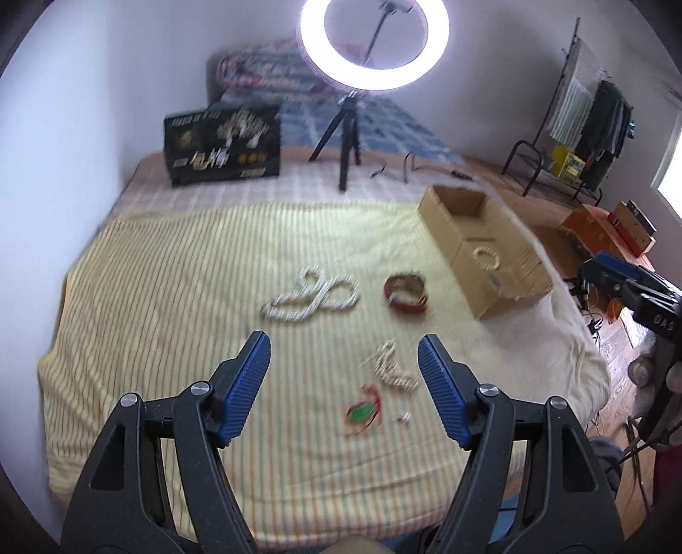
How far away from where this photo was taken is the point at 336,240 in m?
0.401

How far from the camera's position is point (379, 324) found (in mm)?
315

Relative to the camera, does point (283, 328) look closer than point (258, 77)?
Yes

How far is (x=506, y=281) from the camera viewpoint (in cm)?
40.0

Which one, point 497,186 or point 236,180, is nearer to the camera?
point 236,180

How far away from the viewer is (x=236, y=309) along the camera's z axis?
0.961 ft

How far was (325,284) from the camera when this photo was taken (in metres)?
0.340

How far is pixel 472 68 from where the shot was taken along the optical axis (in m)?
1.311

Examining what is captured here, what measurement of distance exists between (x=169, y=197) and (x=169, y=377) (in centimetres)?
34.8

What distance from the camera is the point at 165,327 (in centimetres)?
25.7

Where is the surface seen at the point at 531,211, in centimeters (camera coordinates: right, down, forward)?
(132.8, -40.7, 146.3)

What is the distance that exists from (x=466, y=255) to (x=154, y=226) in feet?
1.619

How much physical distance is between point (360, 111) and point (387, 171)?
2.213 ft

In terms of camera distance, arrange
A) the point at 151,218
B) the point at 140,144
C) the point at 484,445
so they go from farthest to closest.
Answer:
the point at 140,144 > the point at 151,218 > the point at 484,445

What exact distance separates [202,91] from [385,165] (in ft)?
2.889

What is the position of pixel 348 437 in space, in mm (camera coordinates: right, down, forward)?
(7, 167, 222)

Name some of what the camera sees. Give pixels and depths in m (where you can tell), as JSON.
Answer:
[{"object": "brown bangle", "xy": [406, 293]}, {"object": "cardboard box", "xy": [482, 294], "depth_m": 0.328}, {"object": "small bead strand", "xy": [394, 370]}, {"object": "striped yellow blanket", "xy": [171, 298], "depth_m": 0.280}, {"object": "pale bead bracelet", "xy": [486, 257]}, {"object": "looped white bead necklace", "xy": [311, 295]}]

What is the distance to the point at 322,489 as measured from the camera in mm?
180
